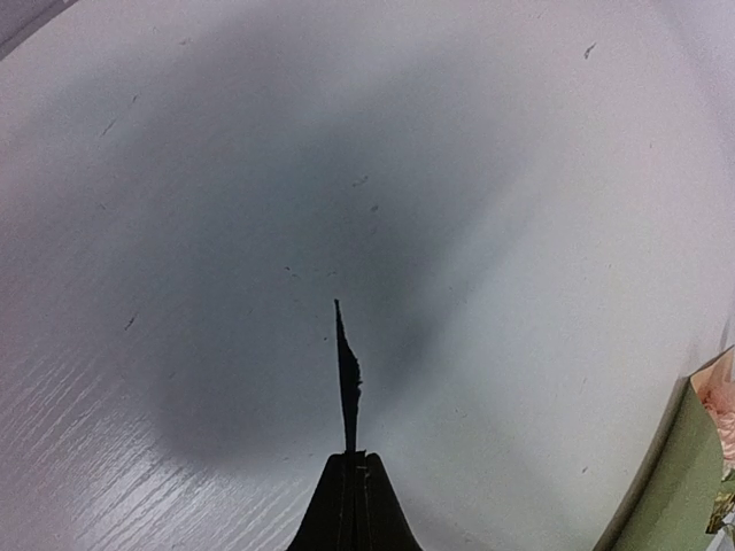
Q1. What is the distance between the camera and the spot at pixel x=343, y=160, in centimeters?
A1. 13.5 cm from the camera.

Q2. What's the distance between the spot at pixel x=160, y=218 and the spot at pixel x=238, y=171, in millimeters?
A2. The distance is about 30 mm.

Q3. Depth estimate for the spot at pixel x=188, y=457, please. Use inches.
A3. Approximately 4.5 in.

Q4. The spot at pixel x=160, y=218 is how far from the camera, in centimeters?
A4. The depth is 11.3 cm.

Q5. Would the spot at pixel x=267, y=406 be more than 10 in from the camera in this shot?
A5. no

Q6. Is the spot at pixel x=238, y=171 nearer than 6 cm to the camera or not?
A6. no

